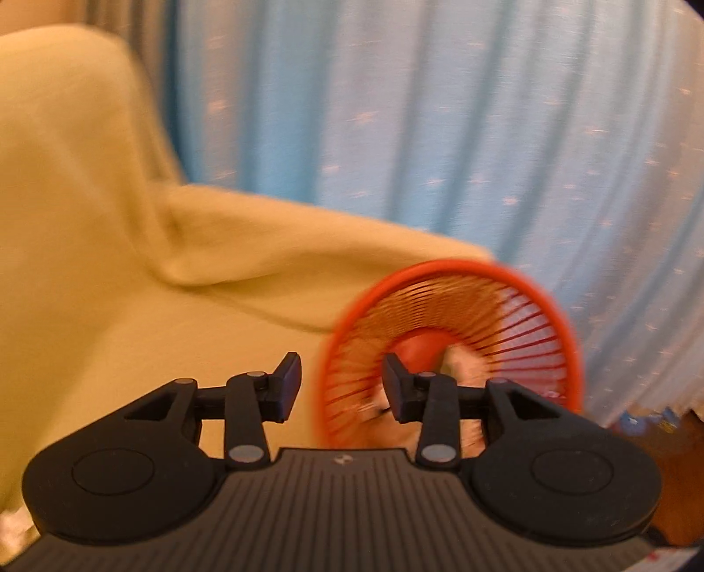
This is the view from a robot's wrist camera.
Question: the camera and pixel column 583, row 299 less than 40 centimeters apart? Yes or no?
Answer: no

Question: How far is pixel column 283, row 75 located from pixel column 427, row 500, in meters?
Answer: Straight line: 0.582 meters.

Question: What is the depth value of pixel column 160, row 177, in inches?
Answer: 17.1 inches, roughly.

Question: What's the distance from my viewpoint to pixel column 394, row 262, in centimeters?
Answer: Depth: 43.1 centimeters.

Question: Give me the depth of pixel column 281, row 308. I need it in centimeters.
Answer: Maybe 48.1 centimeters.

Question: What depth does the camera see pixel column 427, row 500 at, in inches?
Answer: Around 1.9 inches.

